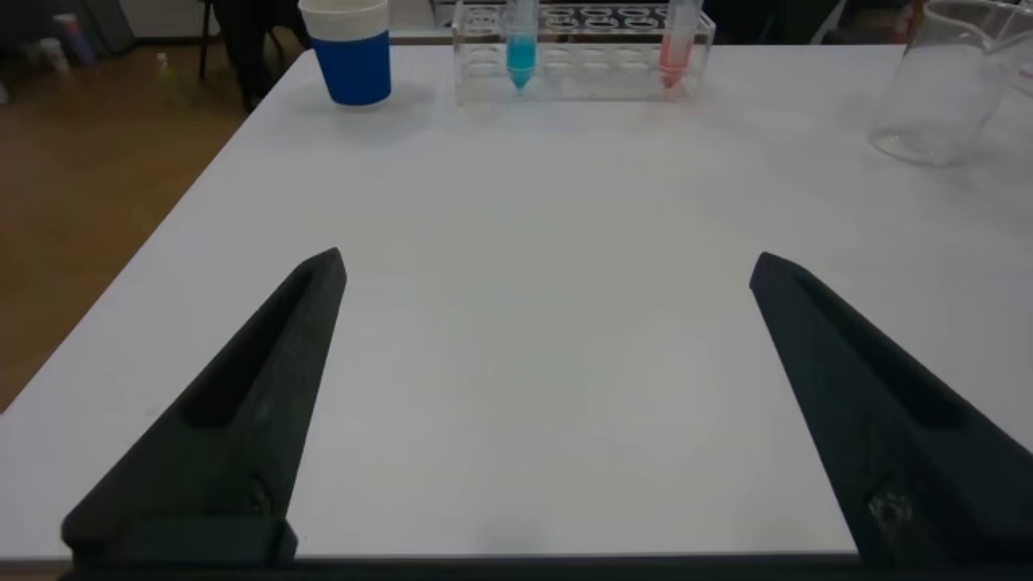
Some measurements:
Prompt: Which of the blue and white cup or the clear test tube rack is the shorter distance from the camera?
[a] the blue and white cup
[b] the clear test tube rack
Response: [a]

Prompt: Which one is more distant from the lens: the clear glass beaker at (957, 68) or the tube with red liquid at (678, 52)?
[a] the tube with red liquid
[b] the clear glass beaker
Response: [a]

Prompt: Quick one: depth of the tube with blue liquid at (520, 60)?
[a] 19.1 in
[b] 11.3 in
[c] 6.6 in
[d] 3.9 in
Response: [a]

